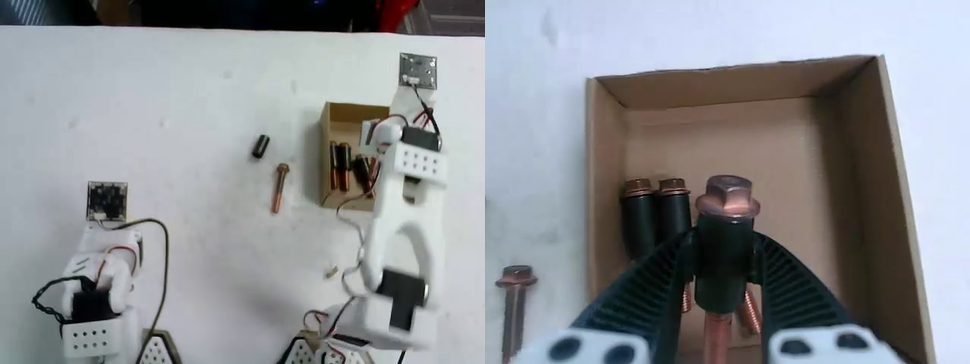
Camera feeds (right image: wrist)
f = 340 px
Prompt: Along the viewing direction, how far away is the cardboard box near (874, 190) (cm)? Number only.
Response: 18.6

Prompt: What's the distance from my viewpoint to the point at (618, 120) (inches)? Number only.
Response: 7.8

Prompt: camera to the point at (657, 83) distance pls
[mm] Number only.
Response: 181

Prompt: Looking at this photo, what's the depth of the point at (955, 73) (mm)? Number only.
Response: 227

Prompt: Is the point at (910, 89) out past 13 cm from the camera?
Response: Yep

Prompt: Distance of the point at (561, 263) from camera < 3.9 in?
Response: Nope

